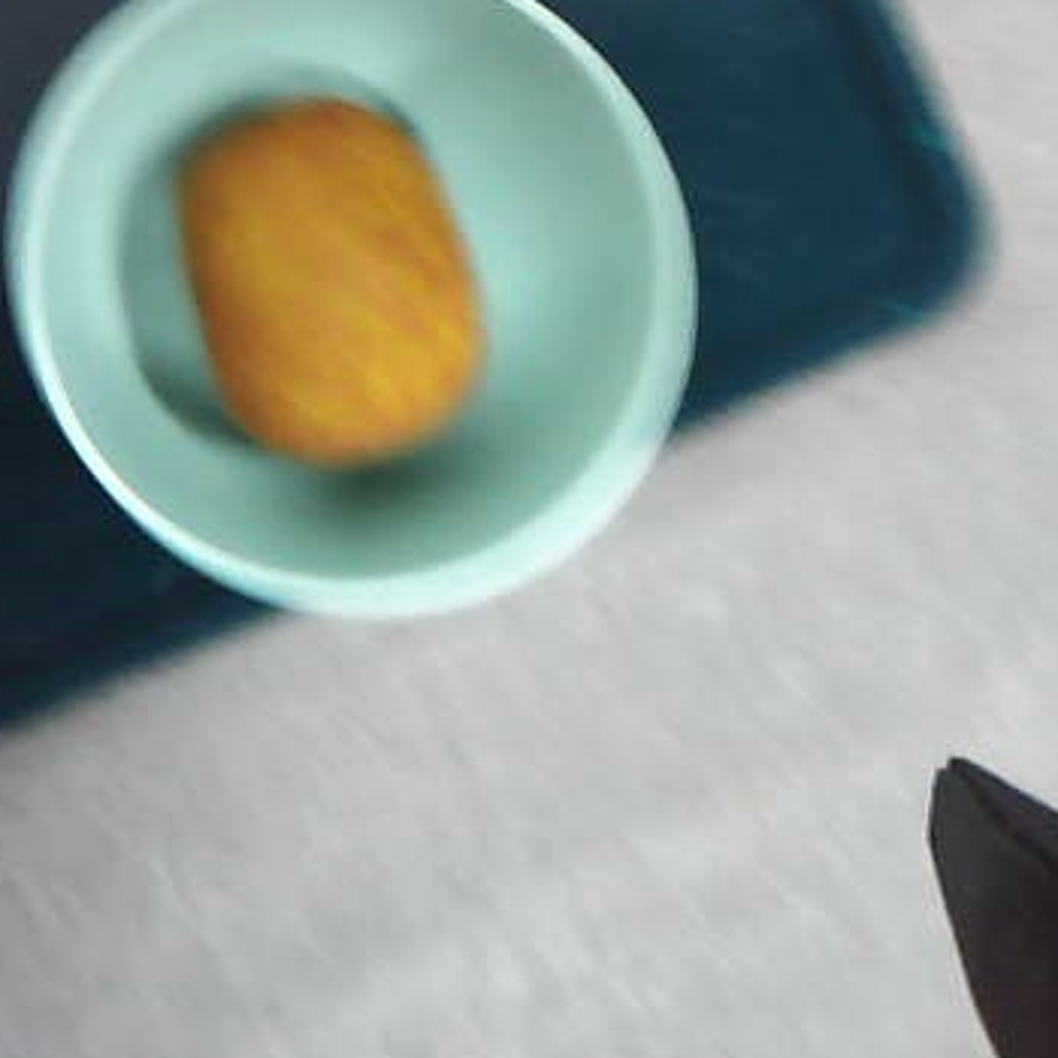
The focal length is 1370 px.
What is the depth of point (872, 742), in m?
0.313
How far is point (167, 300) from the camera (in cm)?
28.2
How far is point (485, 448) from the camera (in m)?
0.285
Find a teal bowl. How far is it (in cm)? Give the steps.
Location: (566, 249)
Endpoints: (120, 504), (582, 43)
Apparent span = sqrt((582 - 120)**2 + (504 - 43)**2) = 653 px
Actual span ~ 12.4 cm
Depth = focal length * actual span / apparent span = 1370 * 12.4 / 653 = 26.0 cm
